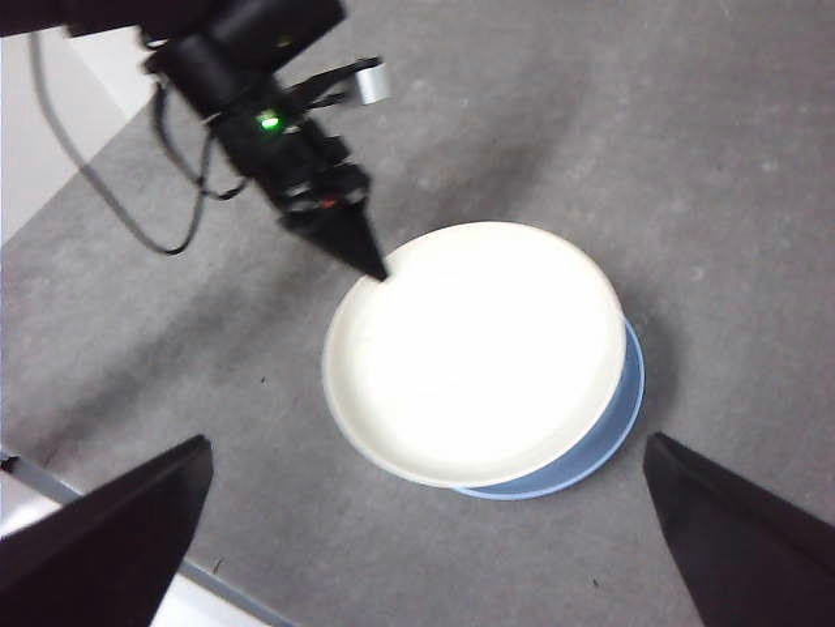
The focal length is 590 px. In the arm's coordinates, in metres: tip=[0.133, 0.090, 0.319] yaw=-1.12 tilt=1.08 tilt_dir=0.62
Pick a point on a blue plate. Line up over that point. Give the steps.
Blue plate: pixel (598, 444)
Where the gripper would land: below the picture
Gap right in the picture ≈ 0.037 m
Gap up in the picture ≈ 0.131 m
Picture right, in the arm's axes = (cos(yaw), sin(yaw)) = (cos(-1.12), sin(-1.12)) = (0.436, -0.900)
Picture up, in the arm's axes = (-sin(yaw), cos(yaw)) = (0.900, 0.436)
Move = gap right × picture right + gap up × picture up = 0.037 × (0.436, -0.900) + 0.131 × (0.900, 0.436) = (0.134, 0.024) m
Goal = tip + move = (0.133, 0.090) + (0.134, 0.024) = (0.267, 0.114) m
Distance to move = √(0.134² + 0.024²) = 0.136 m
Lined up already (within 0.02 m)? 0.136 ≥ 0.02, so no
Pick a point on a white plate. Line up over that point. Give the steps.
White plate: pixel (471, 366)
Where the gripper would land: below the picture
Gap right in the picture ≈ -0.033 m
Gap up in the picture ≈ 0.163 m
Picture right, in the arm's axes = (cos(yaw), sin(yaw)) = (cos(-1.12), sin(-1.12)) = (0.436, -0.900)
Picture up, in the arm's axes = (-sin(yaw), cos(yaw)) = (0.900, 0.436)
Move = gap right × picture right + gap up × picture up = -0.033 × (0.436, -0.900) + 0.163 × (0.900, 0.436) = (0.132, 0.101) m
Goal = tip + move = (0.133, 0.090) + (0.132, 0.101) = (0.265, 0.191) m
Distance to move = √(0.132² + 0.101²) = 0.166 m
Lined up already (within 0.02 m)? 0.166 ≥ 0.02, so no
